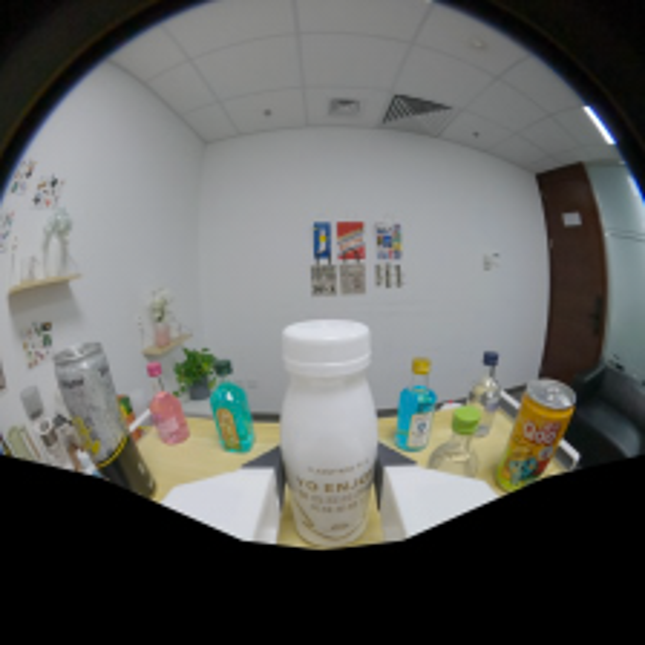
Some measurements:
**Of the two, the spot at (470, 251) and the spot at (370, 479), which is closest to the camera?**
spot at (370, 479)

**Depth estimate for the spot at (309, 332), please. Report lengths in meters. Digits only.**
0.1

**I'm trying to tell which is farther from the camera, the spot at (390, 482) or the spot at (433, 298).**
spot at (433, 298)

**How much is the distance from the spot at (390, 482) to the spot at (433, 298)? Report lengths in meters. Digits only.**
2.1

